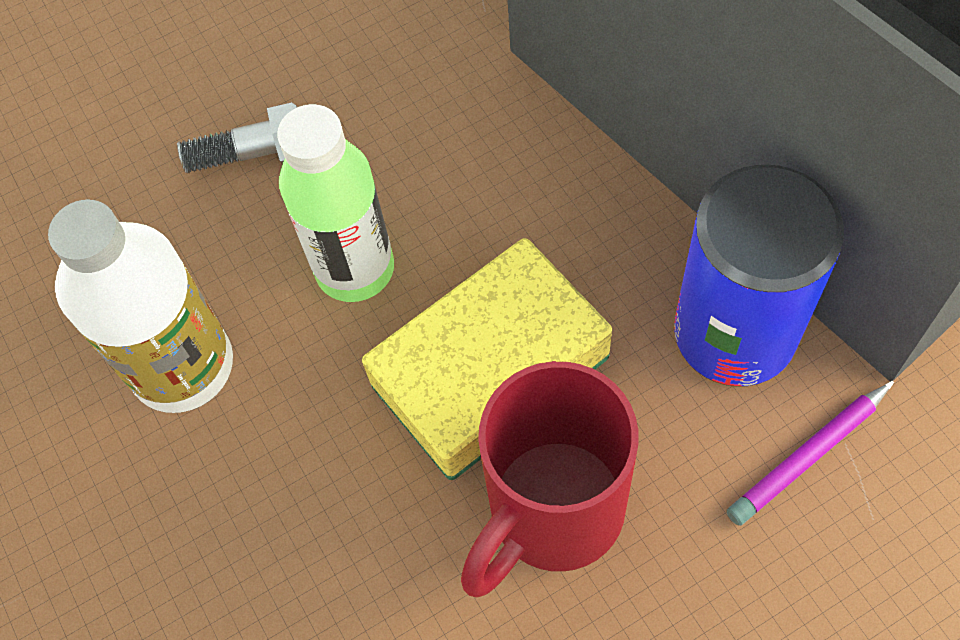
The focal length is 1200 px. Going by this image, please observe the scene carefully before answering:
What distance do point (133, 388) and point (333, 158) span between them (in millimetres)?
172

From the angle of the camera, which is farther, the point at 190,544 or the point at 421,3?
the point at 421,3

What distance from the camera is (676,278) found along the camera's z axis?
0.67 m

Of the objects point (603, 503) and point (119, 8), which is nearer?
point (603, 503)

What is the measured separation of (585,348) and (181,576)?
9.33 inches

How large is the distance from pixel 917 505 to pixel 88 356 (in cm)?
44.9

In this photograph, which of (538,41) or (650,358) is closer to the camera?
(650,358)

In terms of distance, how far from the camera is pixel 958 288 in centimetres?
54.3

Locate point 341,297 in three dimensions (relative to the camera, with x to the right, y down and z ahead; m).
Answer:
(-0.077, -0.013, 0.671)

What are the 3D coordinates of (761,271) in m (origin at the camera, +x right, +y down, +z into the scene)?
(0.125, -0.021, 0.532)

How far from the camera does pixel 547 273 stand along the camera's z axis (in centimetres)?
63.2

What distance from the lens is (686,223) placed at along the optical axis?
0.68 m

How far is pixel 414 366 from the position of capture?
61.4cm

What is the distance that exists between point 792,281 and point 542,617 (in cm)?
20.6

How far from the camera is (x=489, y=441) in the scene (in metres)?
0.55

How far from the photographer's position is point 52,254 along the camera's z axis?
2.292ft

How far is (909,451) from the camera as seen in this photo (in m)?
0.62

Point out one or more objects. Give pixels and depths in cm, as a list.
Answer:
- sponge (482, 350): 61.6 cm
- bolt (235, 143): 69.5 cm
